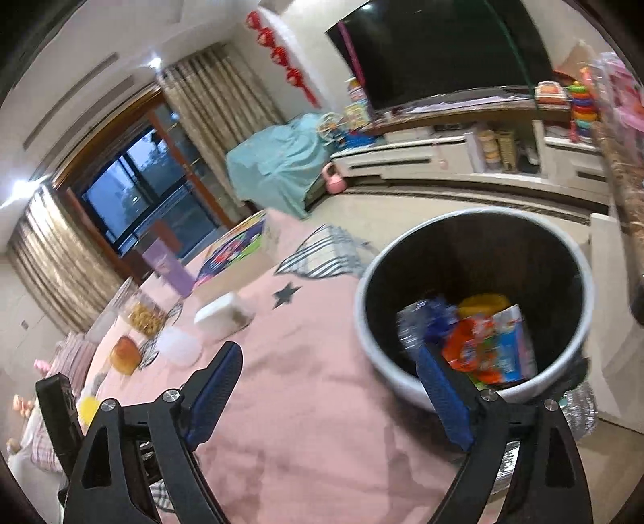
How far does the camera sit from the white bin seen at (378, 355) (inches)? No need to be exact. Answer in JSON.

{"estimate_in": 6}

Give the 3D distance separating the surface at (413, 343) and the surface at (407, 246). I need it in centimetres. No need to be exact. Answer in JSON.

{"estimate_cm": 10}

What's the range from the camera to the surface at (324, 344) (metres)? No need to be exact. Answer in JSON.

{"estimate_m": 0.24}

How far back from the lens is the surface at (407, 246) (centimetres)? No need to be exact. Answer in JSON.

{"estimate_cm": 25}

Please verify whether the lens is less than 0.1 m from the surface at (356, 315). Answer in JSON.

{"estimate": false}

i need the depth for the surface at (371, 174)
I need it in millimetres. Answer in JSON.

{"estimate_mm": 1706}

